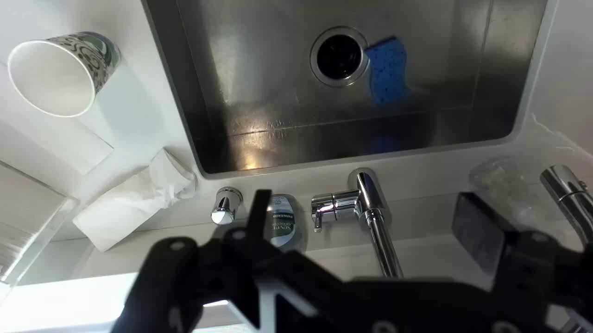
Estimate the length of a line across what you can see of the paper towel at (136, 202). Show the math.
Physical size ~ 7.4 cm
Edge pixels: (122, 183), (148, 218)
Apparent size = sqrt((148 - 122)**2 + (218 - 183)**2) = 44 px
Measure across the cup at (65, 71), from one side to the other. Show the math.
Physical size ~ 8.9 cm
Edge pixels: (59, 36), (73, 116)
Apparent size = sqrt((73 - 59)**2 + (116 - 36)**2) = 81 px
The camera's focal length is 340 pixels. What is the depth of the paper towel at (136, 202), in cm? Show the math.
Depth = focal length * physical size / apparent size = 340 * 7.4 / 44 = 57.2 cm
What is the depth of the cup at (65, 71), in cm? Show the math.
Depth = focal length * physical size / apparent size = 340 * 8.9 / 81 = 37.4 cm
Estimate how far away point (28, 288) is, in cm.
59.9
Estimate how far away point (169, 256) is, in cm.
10.2
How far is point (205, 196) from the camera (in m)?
0.622
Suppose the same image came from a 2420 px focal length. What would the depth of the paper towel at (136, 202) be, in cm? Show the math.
Depth = focal length * physical size / apparent size = 2420 * 7.4 / 44 = 407.0 cm
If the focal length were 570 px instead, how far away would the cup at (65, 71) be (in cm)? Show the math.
Depth = focal length * physical size / apparent size = 570 * 8.9 / 81 = 62.6 cm
